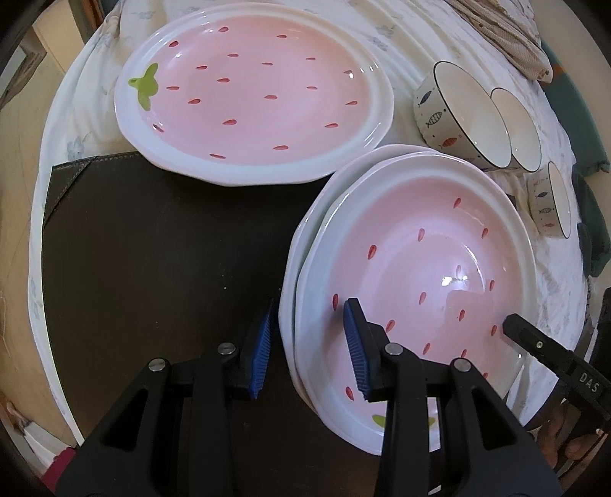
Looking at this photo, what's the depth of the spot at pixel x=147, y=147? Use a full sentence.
From the lens, the spot at pixel x=147, y=147 is about 87 millimetres away.
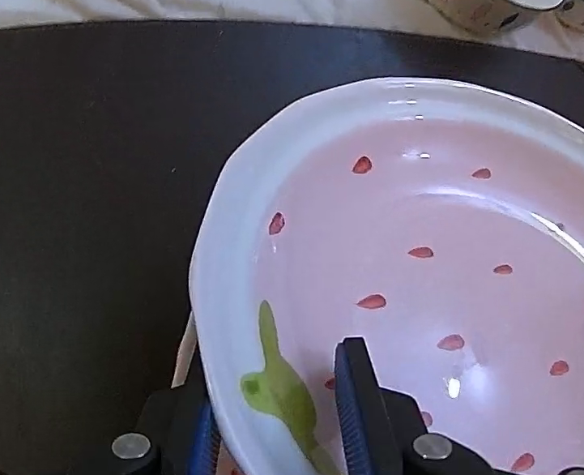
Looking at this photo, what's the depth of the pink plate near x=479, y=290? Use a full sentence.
From the lens, the pink plate near x=479, y=290 is about 150 millimetres away.
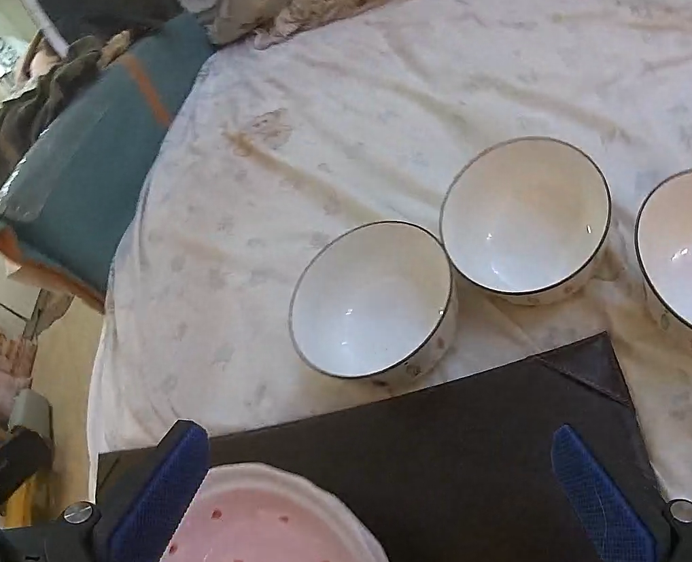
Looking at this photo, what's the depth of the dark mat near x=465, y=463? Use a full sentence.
From the lens, the dark mat near x=465, y=463 is about 214 millimetres away.
